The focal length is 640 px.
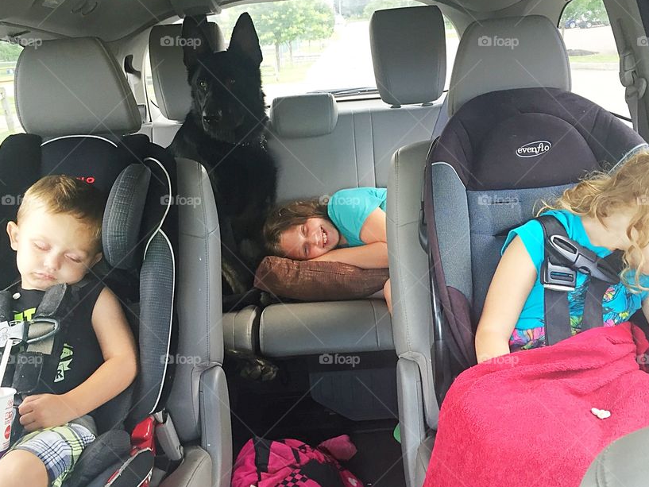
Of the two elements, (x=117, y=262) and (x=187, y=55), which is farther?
(x=187, y=55)

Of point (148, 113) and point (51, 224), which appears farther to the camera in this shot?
point (148, 113)

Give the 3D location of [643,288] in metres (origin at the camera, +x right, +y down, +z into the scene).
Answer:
(0.79, 0.11, 1.59)

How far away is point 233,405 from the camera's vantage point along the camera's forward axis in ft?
8.64

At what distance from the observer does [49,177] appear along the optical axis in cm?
171

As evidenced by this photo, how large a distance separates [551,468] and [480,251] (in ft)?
2.40

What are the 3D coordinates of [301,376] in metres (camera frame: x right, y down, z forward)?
(-0.10, 0.56, 2.69)

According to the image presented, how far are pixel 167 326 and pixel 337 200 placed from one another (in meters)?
1.30

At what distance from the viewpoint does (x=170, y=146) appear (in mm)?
2890

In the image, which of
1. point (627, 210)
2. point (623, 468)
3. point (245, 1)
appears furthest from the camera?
point (245, 1)

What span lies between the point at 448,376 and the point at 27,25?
205 centimetres

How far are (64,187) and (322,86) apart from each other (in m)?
2.06

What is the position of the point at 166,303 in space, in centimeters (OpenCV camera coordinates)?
(-41, 16, 166)

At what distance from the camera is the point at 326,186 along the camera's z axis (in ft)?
10.1

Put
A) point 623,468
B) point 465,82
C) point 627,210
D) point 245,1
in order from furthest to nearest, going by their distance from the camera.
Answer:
point 245,1 > point 465,82 > point 627,210 > point 623,468

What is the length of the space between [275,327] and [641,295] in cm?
131

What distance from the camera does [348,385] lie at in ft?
8.99

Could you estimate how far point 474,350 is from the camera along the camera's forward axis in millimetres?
1629

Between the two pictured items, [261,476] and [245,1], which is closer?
[261,476]

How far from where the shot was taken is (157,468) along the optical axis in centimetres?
165

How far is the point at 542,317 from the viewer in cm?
166

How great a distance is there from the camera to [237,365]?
8.29 feet

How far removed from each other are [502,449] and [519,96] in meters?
1.08
